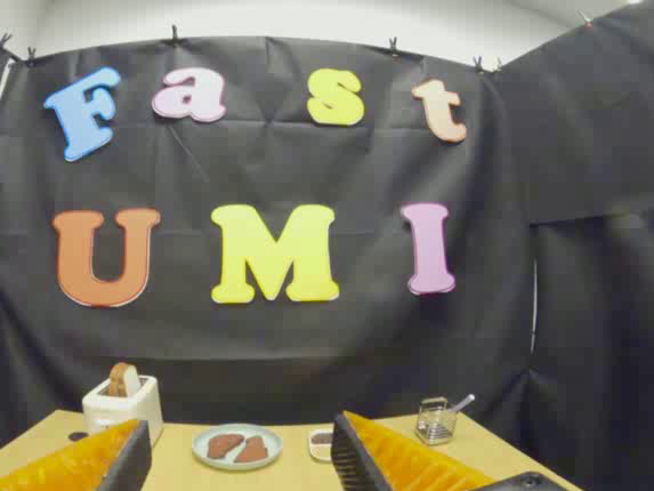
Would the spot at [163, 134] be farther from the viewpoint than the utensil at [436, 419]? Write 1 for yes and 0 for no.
1
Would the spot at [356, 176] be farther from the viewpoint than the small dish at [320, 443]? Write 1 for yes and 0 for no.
1
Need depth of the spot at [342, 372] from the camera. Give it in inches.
The depth is 38.0 in.
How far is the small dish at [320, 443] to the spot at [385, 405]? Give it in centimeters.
The distance is about 33.0 cm.
